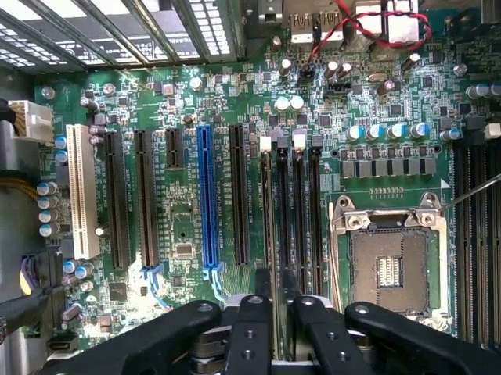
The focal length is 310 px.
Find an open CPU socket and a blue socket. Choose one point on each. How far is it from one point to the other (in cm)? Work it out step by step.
Open CPU socket: at (388, 266), depth ~ 19.9 cm
Blue socket: at (206, 196), depth ~ 19.6 cm
Offset in the image plane ~ 12.6 cm
Depth offset = 19.9 - 19.6 = 0.3 cm
Total distance = sqrt(offset in the image plane**2 + depth offset**2) = sqrt(12.6**2 + 0.3**2) = 12.6 cm
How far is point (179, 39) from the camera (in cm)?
19.9
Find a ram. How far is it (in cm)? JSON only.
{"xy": [268, 211], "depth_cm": 20.0}
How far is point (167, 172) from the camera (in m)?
0.203
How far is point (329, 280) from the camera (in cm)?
20.1
